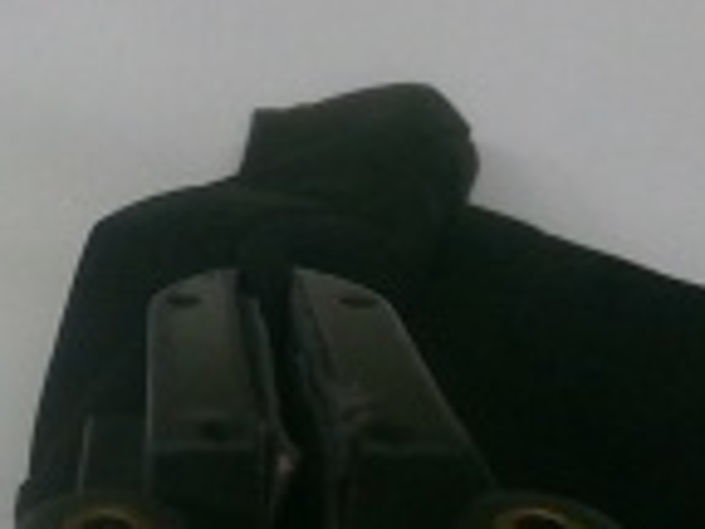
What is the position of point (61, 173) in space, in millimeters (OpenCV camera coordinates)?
(-56, -18, 201)

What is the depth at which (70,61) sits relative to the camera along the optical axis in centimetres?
21.5

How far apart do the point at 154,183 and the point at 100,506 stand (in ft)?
0.443

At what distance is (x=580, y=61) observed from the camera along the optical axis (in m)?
0.215

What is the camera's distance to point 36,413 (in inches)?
6.78

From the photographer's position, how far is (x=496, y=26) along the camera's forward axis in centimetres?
21.9

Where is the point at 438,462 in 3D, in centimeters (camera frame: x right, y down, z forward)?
(0.6, 1.4, 7.7)

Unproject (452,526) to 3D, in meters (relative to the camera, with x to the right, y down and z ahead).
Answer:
(0.006, 0.018, 0.074)

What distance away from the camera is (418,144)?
19.2 cm

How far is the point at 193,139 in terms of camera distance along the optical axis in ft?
0.672

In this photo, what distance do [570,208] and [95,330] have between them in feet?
0.283

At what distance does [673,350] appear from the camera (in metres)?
0.182

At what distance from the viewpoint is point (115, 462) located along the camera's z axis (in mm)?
85

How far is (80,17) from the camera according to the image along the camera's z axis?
0.221 meters

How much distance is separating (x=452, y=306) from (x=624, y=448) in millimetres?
34

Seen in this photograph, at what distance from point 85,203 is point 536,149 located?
0.084m

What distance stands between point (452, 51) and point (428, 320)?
2.43 inches
